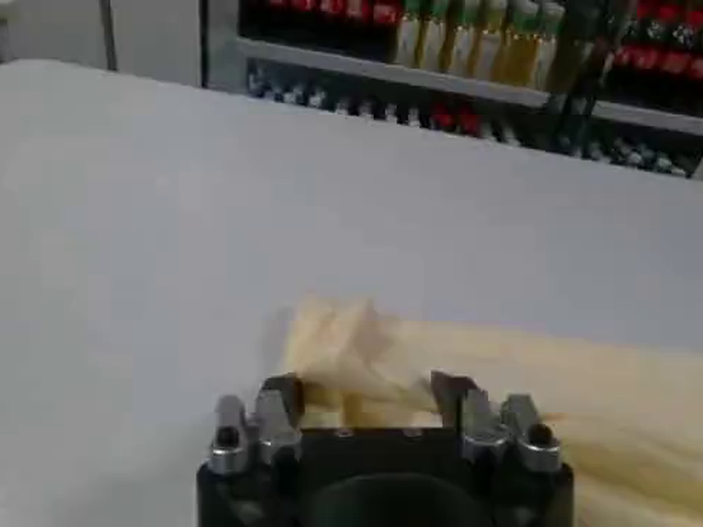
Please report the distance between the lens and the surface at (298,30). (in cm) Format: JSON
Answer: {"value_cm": 126.2}
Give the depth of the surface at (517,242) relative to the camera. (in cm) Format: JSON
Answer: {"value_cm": 40.4}
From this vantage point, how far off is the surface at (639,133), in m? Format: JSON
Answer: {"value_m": 1.455}
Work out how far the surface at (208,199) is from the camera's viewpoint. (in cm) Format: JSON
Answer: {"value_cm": 38.1}
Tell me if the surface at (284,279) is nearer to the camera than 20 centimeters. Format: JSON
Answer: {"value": false}
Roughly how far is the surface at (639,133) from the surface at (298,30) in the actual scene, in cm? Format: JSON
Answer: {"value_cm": 106.1}
